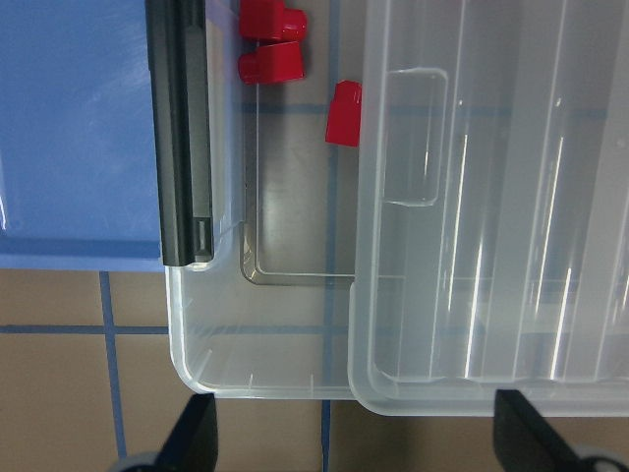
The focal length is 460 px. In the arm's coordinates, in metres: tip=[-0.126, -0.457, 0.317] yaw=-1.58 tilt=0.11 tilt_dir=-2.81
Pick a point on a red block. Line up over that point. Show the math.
Red block: pixel (344, 117)
Going straight down, the gripper lands at: (320, 227)
Offset right in the image ≈ 0.023 m
Offset up in the image ≈ 0.109 m
Image right, in the arm's axes = (cos(yaw), sin(yaw)) = (cos(-1.58), sin(-1.58)) = (-0.009, -1.000)
Image up, in the arm's axes = (-sin(yaw), cos(yaw)) = (1.000, -0.009)
Move = offset right × image right + offset up × image up = 0.023 × (-0.009, -1.000) + 0.109 × (1.000, -0.009) = (0.109, -0.024) m
New position = tip + move = (-0.126, -0.457) + (0.109, -0.024) = (-0.017, -0.481) m
Distance to move = √(0.109² + (-0.024)²) = 0.112 m
Lined up to begin with (within 0.02 m)? 0.112 ≥ 0.02, so no
